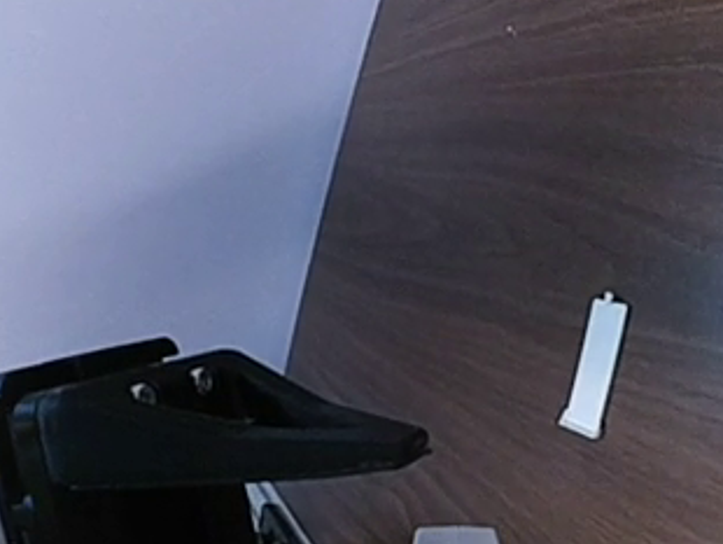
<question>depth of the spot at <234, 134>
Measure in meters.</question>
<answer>0.771m</answer>
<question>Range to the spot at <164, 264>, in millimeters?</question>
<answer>765mm</answer>
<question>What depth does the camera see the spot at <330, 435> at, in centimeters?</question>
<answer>15.5cm</answer>
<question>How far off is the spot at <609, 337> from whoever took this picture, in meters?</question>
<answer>0.347m</answer>
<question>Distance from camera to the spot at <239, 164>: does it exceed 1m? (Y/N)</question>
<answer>N</answer>
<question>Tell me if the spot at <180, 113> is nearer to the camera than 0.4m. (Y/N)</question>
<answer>N</answer>
